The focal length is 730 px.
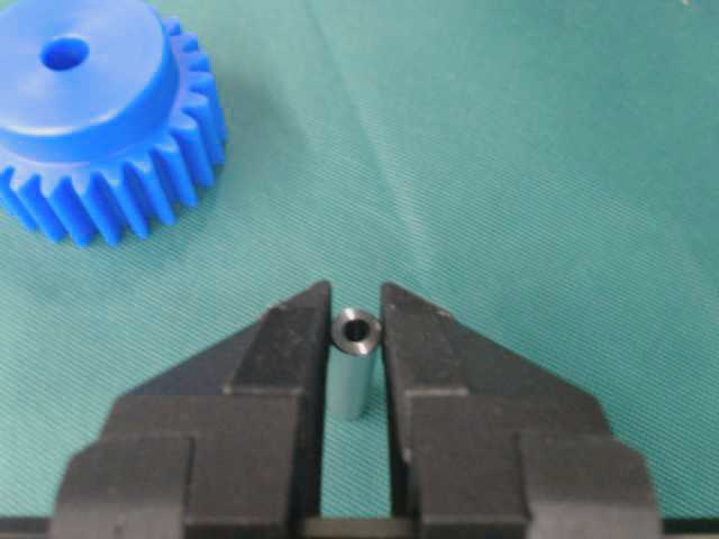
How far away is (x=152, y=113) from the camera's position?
21.0 centimetres

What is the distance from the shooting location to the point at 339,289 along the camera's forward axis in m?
0.223

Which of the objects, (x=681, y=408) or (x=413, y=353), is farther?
(x=681, y=408)

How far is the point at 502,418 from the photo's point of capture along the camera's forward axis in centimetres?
9.0

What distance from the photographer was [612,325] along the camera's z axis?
21.6 centimetres

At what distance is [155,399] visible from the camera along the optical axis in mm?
92

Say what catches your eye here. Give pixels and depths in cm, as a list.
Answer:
- pin (352,363): 15.0 cm

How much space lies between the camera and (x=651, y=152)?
24.6 cm

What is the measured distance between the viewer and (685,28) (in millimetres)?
273

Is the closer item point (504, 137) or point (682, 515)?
point (682, 515)

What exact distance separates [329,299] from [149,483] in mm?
68

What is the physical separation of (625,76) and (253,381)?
0.706 ft

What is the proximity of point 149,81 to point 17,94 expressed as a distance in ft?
0.121

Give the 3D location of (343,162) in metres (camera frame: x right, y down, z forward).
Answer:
(-0.004, -0.040, 0.245)

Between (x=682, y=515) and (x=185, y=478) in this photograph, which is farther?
(x=682, y=515)

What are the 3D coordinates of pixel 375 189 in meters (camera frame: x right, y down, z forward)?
(0.007, -0.030, 0.240)

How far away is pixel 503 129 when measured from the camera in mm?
251

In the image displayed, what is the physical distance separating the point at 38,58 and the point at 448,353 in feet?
0.535
